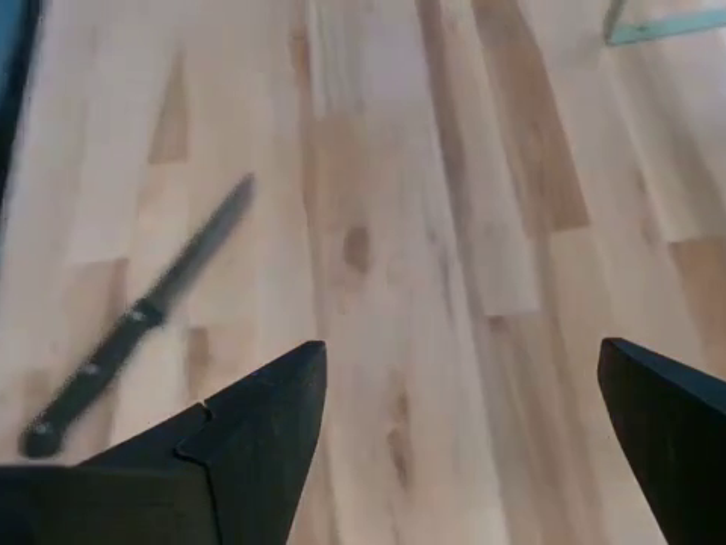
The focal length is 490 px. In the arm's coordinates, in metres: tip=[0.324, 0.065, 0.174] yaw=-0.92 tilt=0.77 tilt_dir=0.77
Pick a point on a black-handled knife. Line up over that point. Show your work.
Black-handled knife: pixel (41, 441)
Where the gripper would land: (484, 431)
Gap right in the picture ≈ -0.255 m
Gap up in the picture ≈ -0.006 m
Picture right, in the arm's axes = (cos(yaw), sin(yaw)) = (cos(-0.92), sin(-0.92)) = (0.606, -0.796)
Picture up, in the arm's axes = (-sin(yaw), cos(yaw)) = (0.796, 0.606)
Move = gap right × picture right + gap up × picture up = -0.255 × (0.606, -0.796) + (-0.006) × (0.796, 0.606) = (-0.159, 0.199) m
Target = tip + move = (0.324, 0.065) + (-0.159, 0.199) = (0.165, 0.264) m
Distance to move = √((-0.159)² + 0.199²) = 0.255 m
Lined up to begin with (within 0.02 m)? 0.255 ≥ 0.02, so no
